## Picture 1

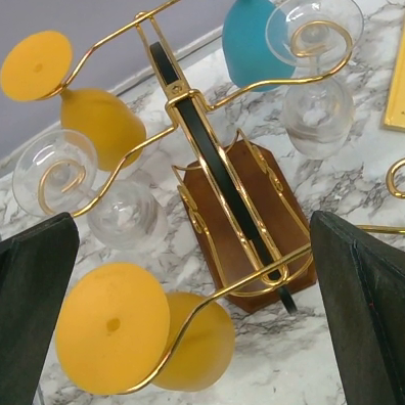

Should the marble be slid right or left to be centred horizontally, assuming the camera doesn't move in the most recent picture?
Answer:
left
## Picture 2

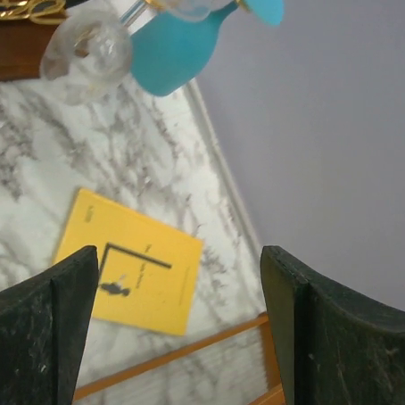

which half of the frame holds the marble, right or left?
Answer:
left
